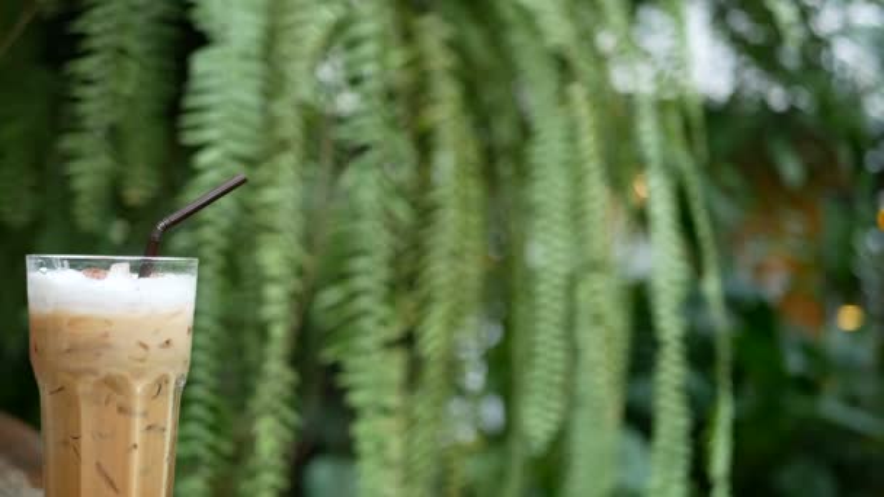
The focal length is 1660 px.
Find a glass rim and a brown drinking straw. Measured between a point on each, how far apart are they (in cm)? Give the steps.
Glass rim: pixel (111, 257), depth ≈ 80.7 cm
Brown drinking straw: pixel (182, 217), depth ≈ 80.8 cm
Difference across the image ≈ 4.0 cm
Depth difference = 80.8 - 80.7 = 0.1 cm
Total distance = sqrt(difference across the image^2 + depth difference^2) = sqrt(4.0^2 + 0.1^2) = 4.0 cm
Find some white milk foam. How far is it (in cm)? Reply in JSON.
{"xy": [108, 292], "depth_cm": 81.2}
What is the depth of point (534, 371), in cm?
107.1
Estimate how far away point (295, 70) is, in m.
0.96
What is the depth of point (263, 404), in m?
0.95
